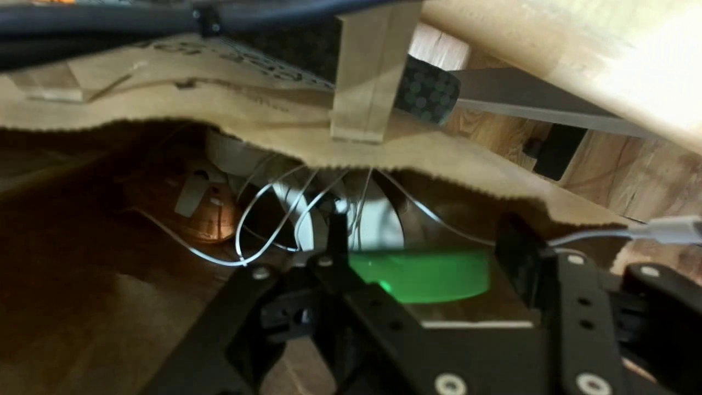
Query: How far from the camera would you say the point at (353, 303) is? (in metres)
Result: About 0.095 m.
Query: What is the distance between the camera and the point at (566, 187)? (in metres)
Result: About 1.128 m.
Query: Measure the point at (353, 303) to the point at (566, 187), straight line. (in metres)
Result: About 1.195 m.
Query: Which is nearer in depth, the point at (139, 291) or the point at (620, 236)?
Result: The point at (620, 236).
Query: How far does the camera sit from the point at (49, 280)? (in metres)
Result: About 0.226 m.
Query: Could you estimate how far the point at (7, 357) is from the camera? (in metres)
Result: About 0.182 m.
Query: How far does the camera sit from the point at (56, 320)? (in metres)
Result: About 0.208 m.
